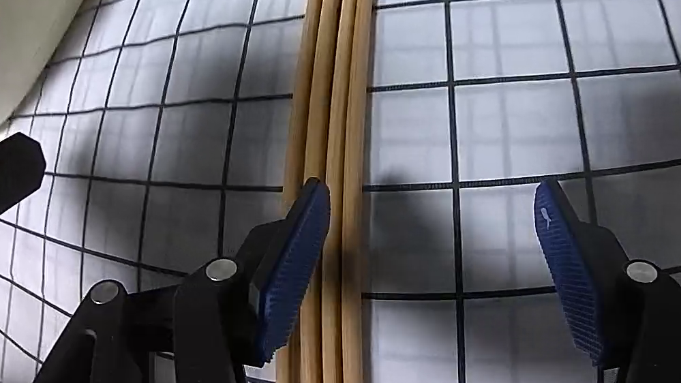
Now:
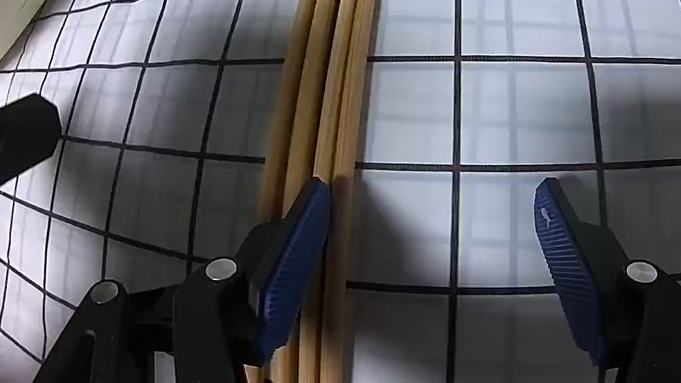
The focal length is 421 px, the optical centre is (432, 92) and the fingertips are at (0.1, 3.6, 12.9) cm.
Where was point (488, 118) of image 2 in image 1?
[482, 136]
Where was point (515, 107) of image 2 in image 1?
[507, 124]
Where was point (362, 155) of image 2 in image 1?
[368, 178]
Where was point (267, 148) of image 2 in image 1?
[283, 178]
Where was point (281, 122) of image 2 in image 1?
[294, 152]
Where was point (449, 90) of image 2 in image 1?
[444, 112]
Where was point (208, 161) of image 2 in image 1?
[230, 192]
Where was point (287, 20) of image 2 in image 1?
[291, 56]
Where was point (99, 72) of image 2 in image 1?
[118, 114]
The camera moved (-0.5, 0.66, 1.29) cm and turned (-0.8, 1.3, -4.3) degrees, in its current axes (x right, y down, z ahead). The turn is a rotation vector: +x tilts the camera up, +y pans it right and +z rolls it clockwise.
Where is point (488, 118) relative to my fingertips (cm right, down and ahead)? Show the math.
In image 1: (482, 136)
Lens distortion: small
Without the rotation = (482, 136) rotated by (0.8, -1.3, 4.3) degrees = (469, 133)
Disparity in x = 469 - 488 = -19 px
Pixels from centre = 469 - 432 = 37 px
Depth = (focal length · move right - pixels from centre · move ahead) / disparity = (421 · (-0.5) - 37 · 1.29) / (-19) = (-210.5 - 47.73) / (-19) = -258.23 / (-19) = 13.6 cm
Right of the camera = (x - centre x) · depth / focal length = (488 - 432) · 13.6 / 421 = 1.8 cm
Down from the camera = (y - centre y) · depth / focal length = (118 - 92) · 13.6 / 421 = 0.8 cm
Offset = (right, down, depth) - fingertips = (1.8, 0.8, 13.6) - (0.1, 3.6, 12.9) = (1.7, -2.8, 0.7) cm
If I closed now, would that point be between the fingertips? no
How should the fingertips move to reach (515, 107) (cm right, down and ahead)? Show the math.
In image 1: (507, 124)
Lens distortion: small
Without the rotation = (507, 124) rotated by (0.8, -1.3, 4.3) degrees = (495, 123)
Disparity in x = 495 - 515 = -20 px
Pixels from centre = 495 - 432 = 63 px
Depth = (focal length · move right - pixels from centre · move ahead) / disparity = (421 · (-0.5) - 63 · 1.29) / (-20) = (-210.5 - 81.27) / (-20) = -291.77 / (-20) = 14.6 cm
Right of the camera = (x - centre x) · depth / focal length = (515 - 432) · 14.6 / 421 = 2.9 cm
Down from the camera = (y - centre y) · depth / focal length = (107 - 92) · 14.6 / 421 = 0.5 cm
Offset = (right, down, depth) - fingertips = (2.9, 0.5, 14.6) - (0.1, 3.6, 12.9) = (2.8, -3.1, 1.7) cm
If I closed now, would that point be between the fingertips? no
